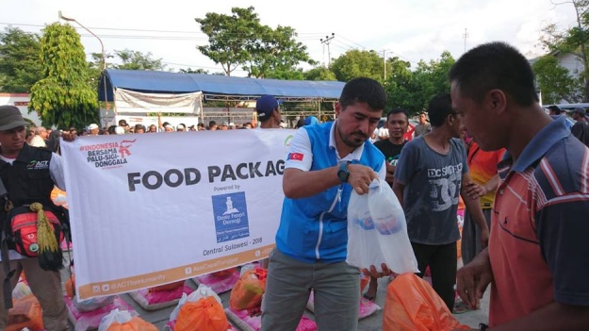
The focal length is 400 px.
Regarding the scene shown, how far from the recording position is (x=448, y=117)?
10.3 ft

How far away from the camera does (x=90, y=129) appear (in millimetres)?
9540

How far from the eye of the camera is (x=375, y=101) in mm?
2053

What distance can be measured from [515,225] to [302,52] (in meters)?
43.0

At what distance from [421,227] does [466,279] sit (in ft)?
5.69

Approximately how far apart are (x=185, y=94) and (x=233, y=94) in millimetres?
2288

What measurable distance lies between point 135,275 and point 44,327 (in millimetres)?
741

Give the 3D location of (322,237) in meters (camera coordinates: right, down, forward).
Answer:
(0.16, 0.40, 2.24)

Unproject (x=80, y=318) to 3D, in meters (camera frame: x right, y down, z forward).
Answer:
(-1.96, 1.39, 3.62)

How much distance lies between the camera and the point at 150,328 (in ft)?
9.67

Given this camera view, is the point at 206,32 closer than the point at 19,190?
No

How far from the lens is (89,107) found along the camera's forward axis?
2468 centimetres

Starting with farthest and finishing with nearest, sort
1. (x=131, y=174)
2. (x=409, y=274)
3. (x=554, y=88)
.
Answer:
(x=554, y=88) → (x=131, y=174) → (x=409, y=274)

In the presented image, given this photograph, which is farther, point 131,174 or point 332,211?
point 131,174

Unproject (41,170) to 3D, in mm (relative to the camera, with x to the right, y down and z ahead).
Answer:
(-1933, 36, 3028)

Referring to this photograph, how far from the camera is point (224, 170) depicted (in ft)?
12.9

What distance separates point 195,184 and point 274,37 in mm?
37905

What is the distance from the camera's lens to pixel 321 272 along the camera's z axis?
2.29 metres

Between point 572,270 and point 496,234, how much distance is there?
391 millimetres

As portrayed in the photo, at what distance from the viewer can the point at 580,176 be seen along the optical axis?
0.92 m

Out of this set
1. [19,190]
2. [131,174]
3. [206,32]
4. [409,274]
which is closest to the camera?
[409,274]

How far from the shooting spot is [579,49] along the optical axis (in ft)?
87.0

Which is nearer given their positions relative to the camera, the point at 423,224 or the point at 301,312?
the point at 301,312
